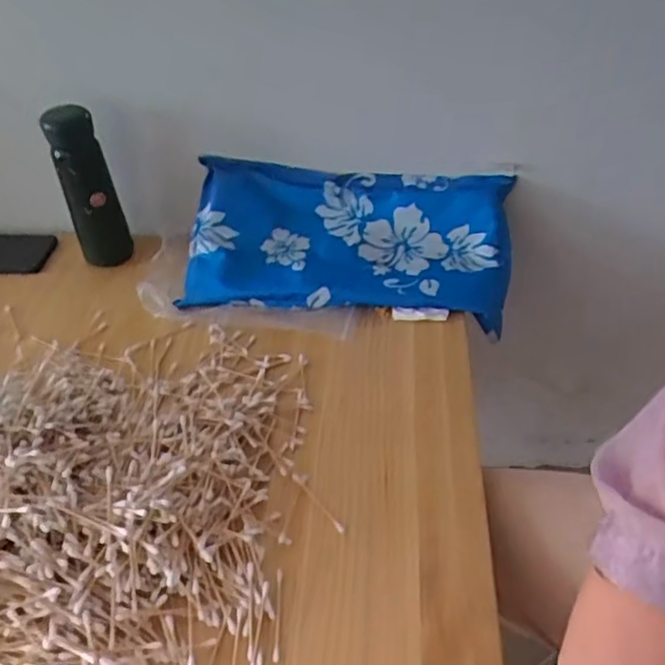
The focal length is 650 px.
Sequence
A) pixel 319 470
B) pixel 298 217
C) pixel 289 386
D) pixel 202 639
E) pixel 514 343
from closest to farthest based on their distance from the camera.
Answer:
pixel 202 639 < pixel 319 470 < pixel 289 386 < pixel 298 217 < pixel 514 343

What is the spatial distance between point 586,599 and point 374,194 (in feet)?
1.403

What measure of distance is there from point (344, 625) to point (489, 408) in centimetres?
48.1

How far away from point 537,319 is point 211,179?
15.69 inches

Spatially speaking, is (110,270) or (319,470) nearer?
(319,470)

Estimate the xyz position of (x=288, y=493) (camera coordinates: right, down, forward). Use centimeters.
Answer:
(-3.6, 13.3, 53.3)

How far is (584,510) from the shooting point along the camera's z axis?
1.644ft

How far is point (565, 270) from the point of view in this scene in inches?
26.60

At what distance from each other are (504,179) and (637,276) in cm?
21.3

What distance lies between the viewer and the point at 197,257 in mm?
696

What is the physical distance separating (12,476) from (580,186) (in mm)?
571

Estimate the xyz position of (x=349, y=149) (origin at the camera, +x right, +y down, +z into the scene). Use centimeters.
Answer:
(1.8, -19.6, 69.3)

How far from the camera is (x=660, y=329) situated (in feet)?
2.618

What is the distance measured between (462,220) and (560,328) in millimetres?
218

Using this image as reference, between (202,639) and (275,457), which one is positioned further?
(275,457)

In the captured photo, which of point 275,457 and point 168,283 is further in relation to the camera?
point 168,283

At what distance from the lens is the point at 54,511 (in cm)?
47.8

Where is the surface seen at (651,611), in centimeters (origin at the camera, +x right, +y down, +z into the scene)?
(15.9, 13.9, 32.3)

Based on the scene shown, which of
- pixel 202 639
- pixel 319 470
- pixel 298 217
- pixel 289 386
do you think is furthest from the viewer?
pixel 298 217

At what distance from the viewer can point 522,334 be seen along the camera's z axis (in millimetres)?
767

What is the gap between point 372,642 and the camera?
457 mm

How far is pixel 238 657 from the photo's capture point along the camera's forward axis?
449 mm

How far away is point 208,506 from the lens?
512 millimetres
